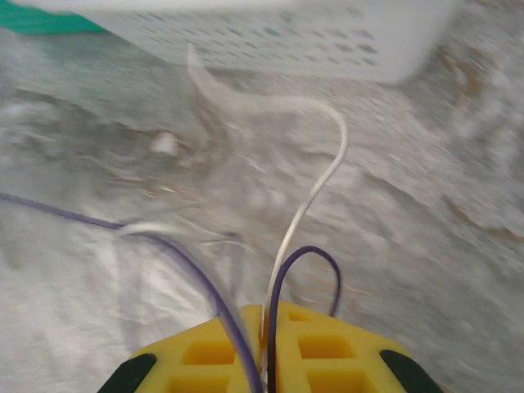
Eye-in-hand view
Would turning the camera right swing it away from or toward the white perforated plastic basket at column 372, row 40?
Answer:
Toward.
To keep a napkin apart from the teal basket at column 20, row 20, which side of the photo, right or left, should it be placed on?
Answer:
Right.
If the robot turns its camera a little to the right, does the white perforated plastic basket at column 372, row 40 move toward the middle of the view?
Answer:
Yes.
